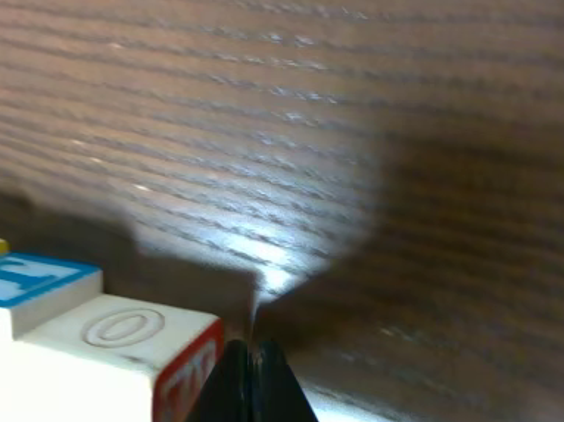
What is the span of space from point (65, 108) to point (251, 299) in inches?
2.48

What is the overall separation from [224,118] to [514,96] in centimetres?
5.3

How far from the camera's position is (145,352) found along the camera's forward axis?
0.279 feet

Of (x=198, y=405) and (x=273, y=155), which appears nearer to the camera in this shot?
(x=198, y=405)

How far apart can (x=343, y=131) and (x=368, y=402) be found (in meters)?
0.05

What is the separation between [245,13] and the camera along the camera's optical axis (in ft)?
0.31

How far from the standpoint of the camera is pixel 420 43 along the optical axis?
0.09 m

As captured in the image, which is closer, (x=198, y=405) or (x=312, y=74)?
(x=198, y=405)

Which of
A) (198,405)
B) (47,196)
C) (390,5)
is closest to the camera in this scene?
(198,405)

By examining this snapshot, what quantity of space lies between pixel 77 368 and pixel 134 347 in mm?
10

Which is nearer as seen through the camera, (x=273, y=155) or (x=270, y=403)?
(x=270, y=403)

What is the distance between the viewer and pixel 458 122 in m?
0.09

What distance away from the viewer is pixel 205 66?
98 mm

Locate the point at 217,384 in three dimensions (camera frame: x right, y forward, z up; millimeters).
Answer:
(-10, 73, -27)

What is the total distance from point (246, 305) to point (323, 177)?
0.03 meters

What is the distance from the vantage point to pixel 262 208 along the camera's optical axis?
9.9 centimetres

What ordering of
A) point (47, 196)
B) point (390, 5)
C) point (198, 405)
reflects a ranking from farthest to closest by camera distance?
point (47, 196), point (390, 5), point (198, 405)

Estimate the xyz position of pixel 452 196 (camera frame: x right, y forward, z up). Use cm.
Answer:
(3.0, 8.9, 0.3)

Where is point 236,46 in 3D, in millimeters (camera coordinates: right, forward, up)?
(-9, 96, 33)

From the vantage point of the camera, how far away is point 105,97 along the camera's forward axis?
0.11m

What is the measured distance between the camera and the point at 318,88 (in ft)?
0.30

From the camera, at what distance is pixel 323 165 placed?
0.09 metres

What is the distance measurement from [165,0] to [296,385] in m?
0.08
